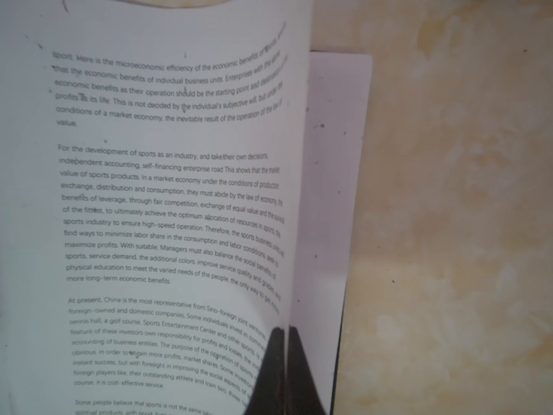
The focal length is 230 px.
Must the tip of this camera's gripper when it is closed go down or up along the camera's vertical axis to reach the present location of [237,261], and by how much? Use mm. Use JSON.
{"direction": "up", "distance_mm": 20}

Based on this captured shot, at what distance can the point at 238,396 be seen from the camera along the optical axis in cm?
14.8

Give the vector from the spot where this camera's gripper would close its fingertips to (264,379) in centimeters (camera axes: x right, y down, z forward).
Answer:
(-0.5, -0.5, -2.7)

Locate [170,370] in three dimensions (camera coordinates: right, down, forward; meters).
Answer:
(-0.067, 0.097, 0.147)

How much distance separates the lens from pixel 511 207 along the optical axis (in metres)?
0.143

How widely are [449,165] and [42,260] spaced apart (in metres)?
0.248

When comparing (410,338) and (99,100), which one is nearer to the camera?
(99,100)

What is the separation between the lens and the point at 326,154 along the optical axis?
13.9cm

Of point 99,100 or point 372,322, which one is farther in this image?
point 372,322

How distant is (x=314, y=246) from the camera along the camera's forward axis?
144mm

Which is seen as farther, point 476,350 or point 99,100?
point 476,350

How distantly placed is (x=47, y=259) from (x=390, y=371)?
0.223m

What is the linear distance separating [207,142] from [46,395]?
0.179 meters

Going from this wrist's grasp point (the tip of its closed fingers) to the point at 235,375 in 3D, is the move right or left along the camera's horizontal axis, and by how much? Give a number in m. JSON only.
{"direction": "left", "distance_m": 0.027}

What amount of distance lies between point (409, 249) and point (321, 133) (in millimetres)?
88

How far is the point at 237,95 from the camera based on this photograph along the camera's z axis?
12.7 centimetres

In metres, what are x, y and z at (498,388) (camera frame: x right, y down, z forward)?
(0.154, 0.117, 0.155)

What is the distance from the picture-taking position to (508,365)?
15.3 cm

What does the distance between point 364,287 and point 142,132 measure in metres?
0.157

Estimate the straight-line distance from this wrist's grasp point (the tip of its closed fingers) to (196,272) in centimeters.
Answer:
6.8

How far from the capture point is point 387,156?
139mm

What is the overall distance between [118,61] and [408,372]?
0.249 m

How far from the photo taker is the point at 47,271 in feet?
0.453

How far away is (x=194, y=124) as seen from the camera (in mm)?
129

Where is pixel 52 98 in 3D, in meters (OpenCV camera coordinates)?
(-0.120, -0.055, 0.127)
